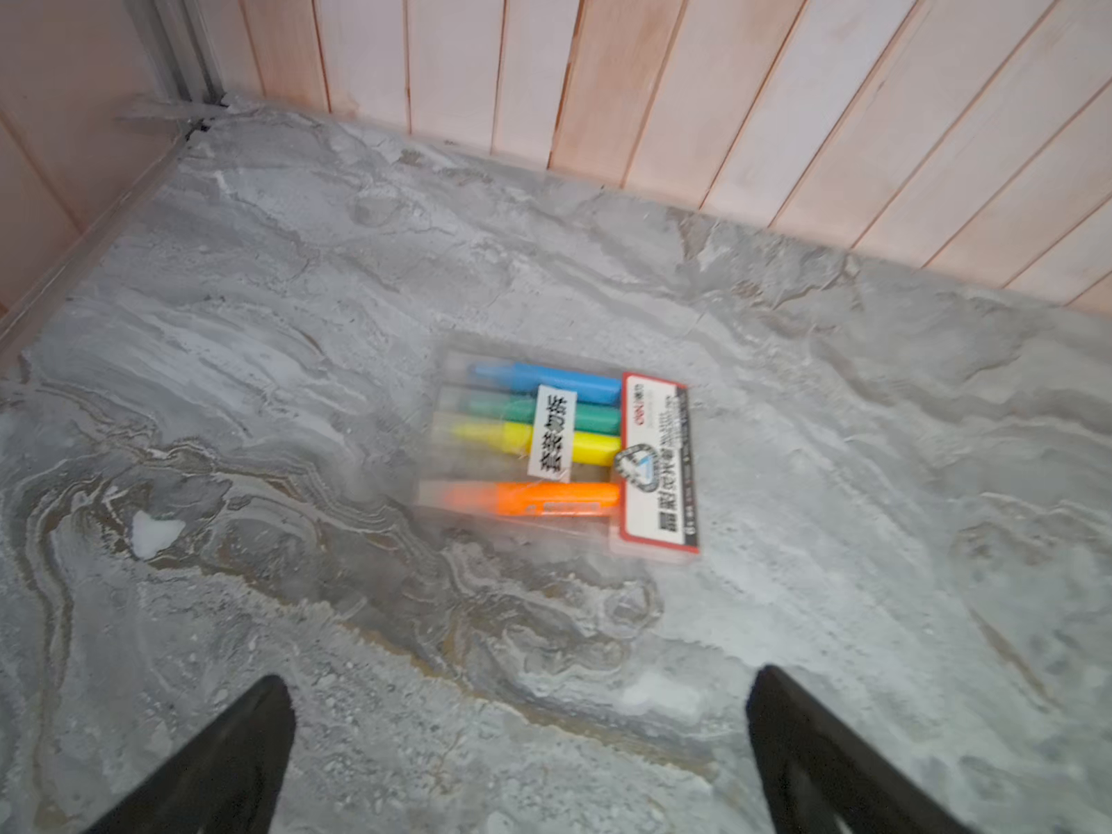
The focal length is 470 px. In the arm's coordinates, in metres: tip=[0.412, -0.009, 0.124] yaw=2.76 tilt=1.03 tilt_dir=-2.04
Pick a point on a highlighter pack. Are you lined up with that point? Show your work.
Highlighter pack: at (557, 441)
Spot straight below the gripper: (473, 723)
Error right in the image ≈ 0.034 m
Error up in the image ≈ 0.111 m
Image right, in the arm's axes = (cos(yaw), sin(yaw)) = (cos(2.76), sin(2.76)) = (-0.928, 0.372)
Image up, in the arm's axes = (-sin(yaw), cos(yaw)) = (-0.372, -0.928)
Move = error right · image right + error up · image up = 0.034 · (-0.928, 0.372) + 0.111 · (-0.372, -0.928) = (-0.073, -0.090) m
Goal = tip + move = (0.412, -0.009) + (-0.073, -0.090) = (0.339, -0.099) m
Distance to move = √((-0.073)² + (-0.090)²) = 0.116 m
Lined up (within 0.02 m)? 0.116 ≥ 0.02, so no
